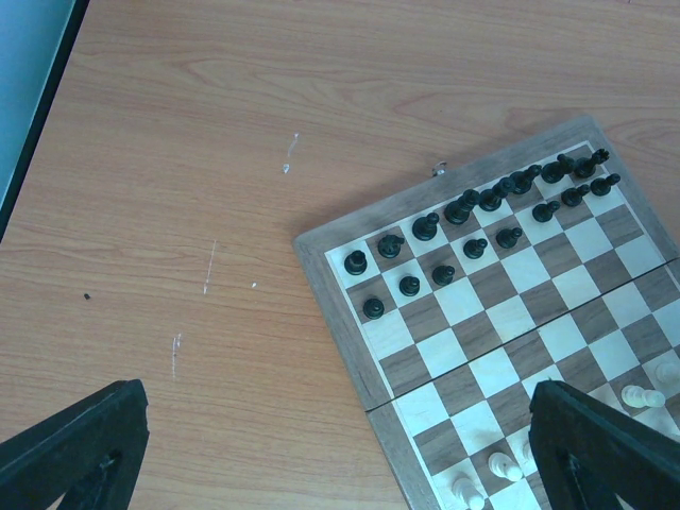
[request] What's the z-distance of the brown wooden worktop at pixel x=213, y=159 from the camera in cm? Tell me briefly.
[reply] About 36.9 cm.
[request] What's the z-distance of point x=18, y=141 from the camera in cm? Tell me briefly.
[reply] About 41.1 cm.
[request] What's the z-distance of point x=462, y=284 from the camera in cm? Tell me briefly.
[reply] About 32.6 cm.
